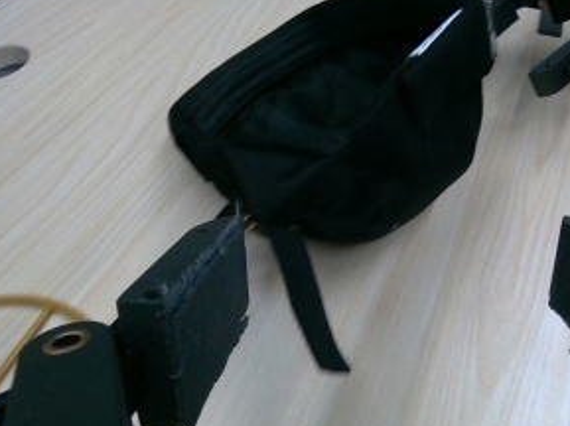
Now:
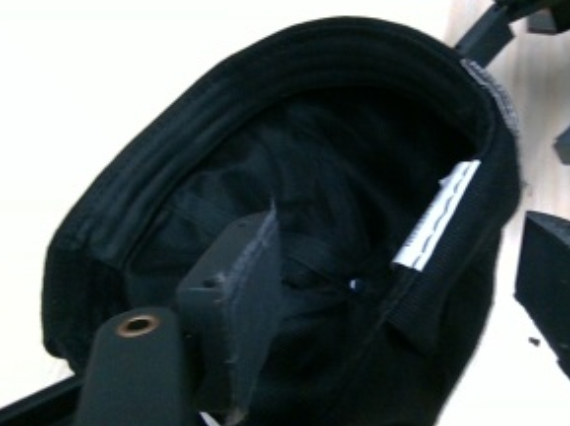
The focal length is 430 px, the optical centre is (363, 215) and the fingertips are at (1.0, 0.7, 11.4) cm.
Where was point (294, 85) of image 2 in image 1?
[354, 31]
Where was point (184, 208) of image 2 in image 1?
[260, 111]
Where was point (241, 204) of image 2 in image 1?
[302, 114]
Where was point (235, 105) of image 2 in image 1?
[309, 43]
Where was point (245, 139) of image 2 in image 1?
[311, 71]
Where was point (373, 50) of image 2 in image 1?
out of view
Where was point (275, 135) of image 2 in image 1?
[333, 70]
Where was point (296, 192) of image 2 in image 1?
[344, 111]
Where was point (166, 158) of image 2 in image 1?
[255, 72]
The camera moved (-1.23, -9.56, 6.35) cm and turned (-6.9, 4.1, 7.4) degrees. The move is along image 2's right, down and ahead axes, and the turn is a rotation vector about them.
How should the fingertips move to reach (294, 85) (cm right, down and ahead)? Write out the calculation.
In image 1: (354, 31)
Lens distortion: small
Without the rotation = (354, 31) rotated by (6.9, -4.1, -7.4) degrees = (293, -30)
Disparity in y = -30 - 85 = -115 px
Pixels from centre = -30 - 215 = -245 px
Depth = (focal length · move down - pixels from centre · move ahead) / disparity = (430 · (-9.56) - (-245) · 6.35) / (-115) = (-4110.8 - (-1555.75)) / (-115) = -2555.05 / (-115) = 22.2 cm
Right of the camera = (x - centre x) · depth / focal length = (294 - 363) · 22.2 / 430 = -3.6 cm
Down from the camera = (y - centre y) · depth / focal length = (85 - 215) · 22.2 / 430 = -6.7 cm
From the fingertips = (right, down, depth) - fingertips = (-3.6, -6.7, 22.2) - (1.0, 0.7, 11.4) = (-4.6, -7.4, 10.8) cm
If I closed now, would that point be between the fingertips? no
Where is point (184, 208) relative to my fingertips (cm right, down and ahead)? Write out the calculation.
In image 1: (260, 111)
Lens distortion: small
Without the rotation = (260, 111) rotated by (6.9, -4.1, -7.4) degrees = (206, 69)
Disparity in y = 69 - 208 = -139 px
Pixels from centre = 69 - 215 = -146 px
Depth = (focal length · move down - pixels from centre · move ahead) / disparity = (430 · (-9.56) - (-146) · 6.35) / (-139) = (-4110.8 - (-927.1)) / (-139) = -3183.7 / (-139) = 22.9 cm
Right of the camera = (x - centre x) · depth / focal length = (184 - 363) · 22.9 / 430 = -9.5 cm
Down from the camera = (y - centre y) · depth / focal length = (208 - 215) · 22.9 / 430 = -0.4 cm
From the fingertips = (right, down, depth) - fingertips = (-9.5, -0.4, 22.9) - (1.0, 0.7, 11.4) = (-10.5, -1.1, 11.5) cm
If I closed now, would that point be between the fingertips? no
